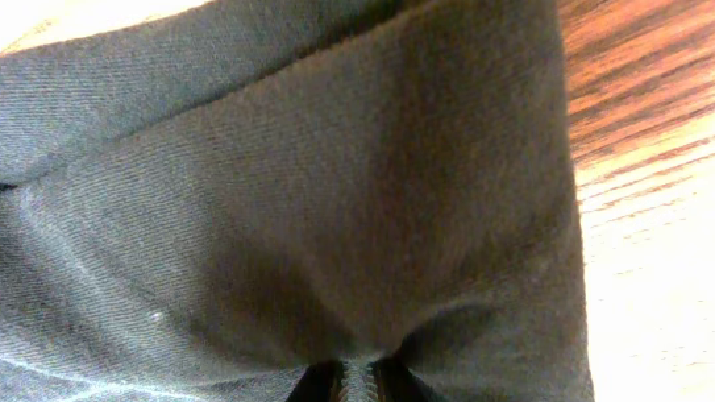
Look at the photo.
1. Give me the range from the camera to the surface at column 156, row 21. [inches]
approx. 2.9 inches
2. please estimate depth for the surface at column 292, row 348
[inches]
approx. 3.8 inches
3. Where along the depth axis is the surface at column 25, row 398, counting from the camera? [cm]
approx. 12.9 centimetres
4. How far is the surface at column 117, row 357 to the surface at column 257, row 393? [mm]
approx. 36 millimetres
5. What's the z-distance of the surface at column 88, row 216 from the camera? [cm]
approx. 8.9 centimetres
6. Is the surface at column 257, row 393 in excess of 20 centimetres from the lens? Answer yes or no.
no
